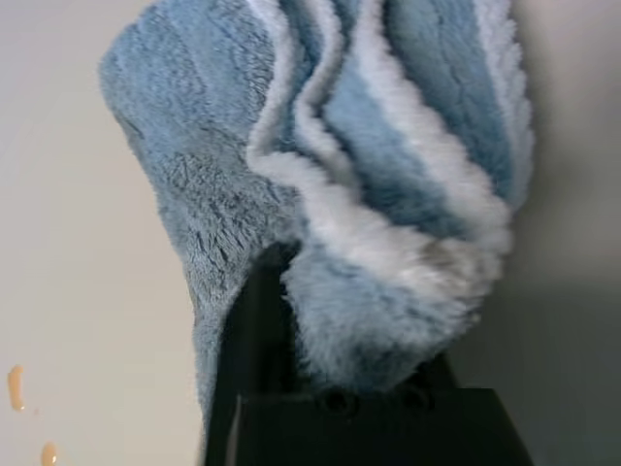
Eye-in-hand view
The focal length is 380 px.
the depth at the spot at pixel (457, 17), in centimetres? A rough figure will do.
approximately 11cm
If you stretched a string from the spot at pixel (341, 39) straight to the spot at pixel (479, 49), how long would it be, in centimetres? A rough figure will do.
approximately 4cm
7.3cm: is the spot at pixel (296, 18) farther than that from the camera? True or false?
true
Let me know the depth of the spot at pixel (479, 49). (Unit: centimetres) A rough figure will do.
approximately 11cm
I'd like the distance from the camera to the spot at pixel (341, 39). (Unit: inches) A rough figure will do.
approximately 5in
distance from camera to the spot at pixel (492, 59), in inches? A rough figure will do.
approximately 4in
